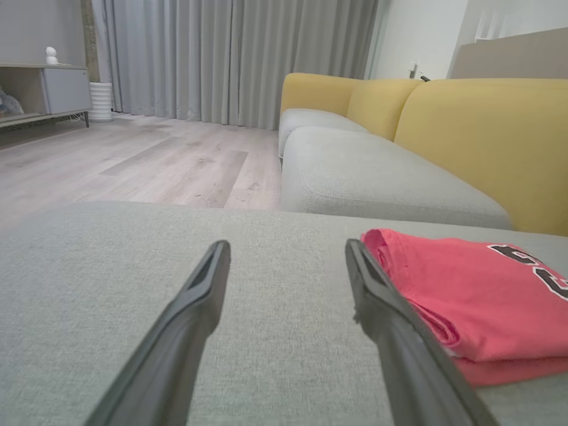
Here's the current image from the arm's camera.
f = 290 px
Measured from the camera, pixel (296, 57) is 3.4 meters away.
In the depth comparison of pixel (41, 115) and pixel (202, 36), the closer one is pixel (41, 115).
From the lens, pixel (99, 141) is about 2.2 meters away.
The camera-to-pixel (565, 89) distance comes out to 0.7 meters.
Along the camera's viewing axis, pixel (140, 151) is 2.0 meters out.
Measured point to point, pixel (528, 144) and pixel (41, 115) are 2.8 meters apart.
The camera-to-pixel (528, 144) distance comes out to 0.7 meters.
